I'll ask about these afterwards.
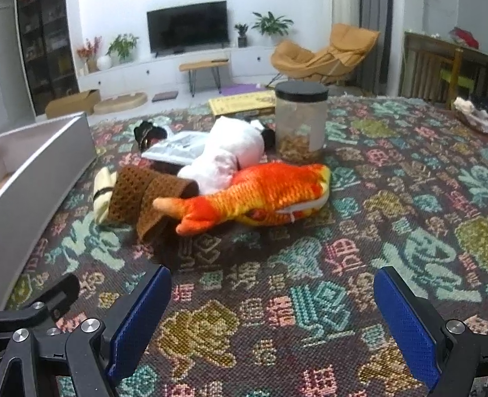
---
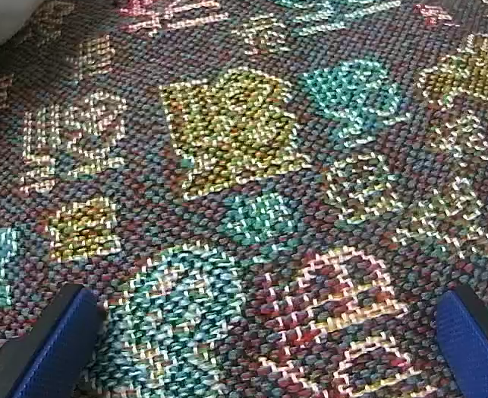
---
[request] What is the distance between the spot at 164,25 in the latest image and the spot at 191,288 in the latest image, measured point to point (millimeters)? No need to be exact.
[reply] Roughly 114 millimeters.
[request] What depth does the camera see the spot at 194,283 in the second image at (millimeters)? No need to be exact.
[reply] Roughly 121 millimeters.
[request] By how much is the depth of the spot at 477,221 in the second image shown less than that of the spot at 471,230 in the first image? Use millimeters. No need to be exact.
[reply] 149 millimeters.
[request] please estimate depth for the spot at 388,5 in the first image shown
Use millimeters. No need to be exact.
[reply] Roughly 1781 millimeters.
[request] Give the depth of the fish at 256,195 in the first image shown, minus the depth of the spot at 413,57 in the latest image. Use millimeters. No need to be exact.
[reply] 112 millimeters.
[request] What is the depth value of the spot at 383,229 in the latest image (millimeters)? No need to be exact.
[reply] Roughly 126 millimeters.
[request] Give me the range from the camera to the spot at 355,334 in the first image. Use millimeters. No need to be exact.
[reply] Roughly 201 millimeters.
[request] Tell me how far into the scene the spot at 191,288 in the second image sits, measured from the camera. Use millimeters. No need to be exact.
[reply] Roughly 120 millimeters.
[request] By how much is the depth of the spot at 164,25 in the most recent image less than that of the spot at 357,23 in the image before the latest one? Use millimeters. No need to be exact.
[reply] 1986 millimeters.
